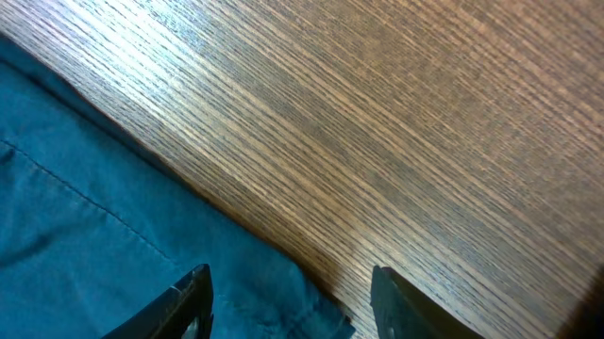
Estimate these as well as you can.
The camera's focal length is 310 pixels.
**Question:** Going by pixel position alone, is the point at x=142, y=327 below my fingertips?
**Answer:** yes

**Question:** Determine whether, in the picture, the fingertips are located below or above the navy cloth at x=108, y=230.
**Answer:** below

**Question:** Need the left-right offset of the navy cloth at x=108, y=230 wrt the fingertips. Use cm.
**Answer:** left 7.4 cm

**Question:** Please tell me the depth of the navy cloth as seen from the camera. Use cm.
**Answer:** 11.7 cm

